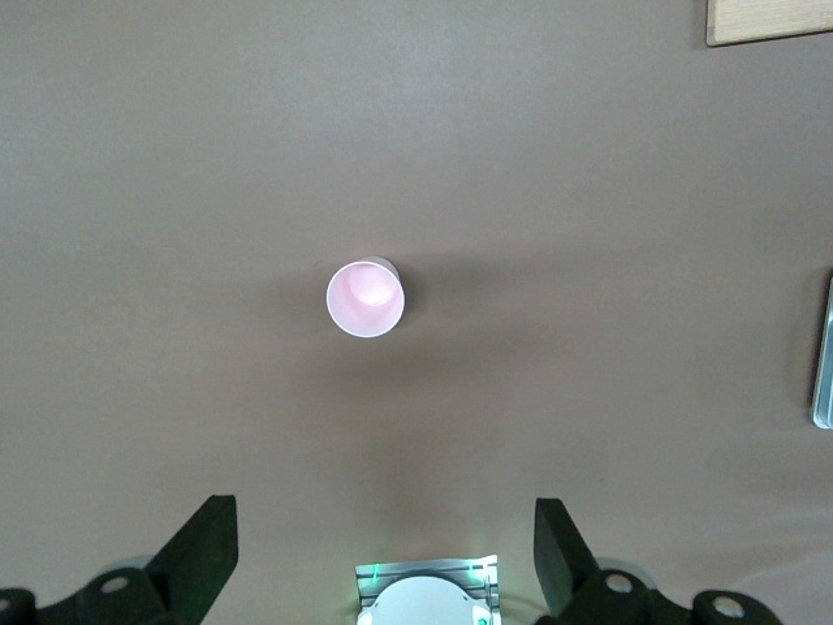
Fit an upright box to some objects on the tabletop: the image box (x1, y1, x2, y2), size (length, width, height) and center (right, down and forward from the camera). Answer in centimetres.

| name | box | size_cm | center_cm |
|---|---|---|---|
| white cup | [327, 257, 405, 337] | [7.1, 6.9, 6.3] | [-5.3, -1.7, 54.3] |

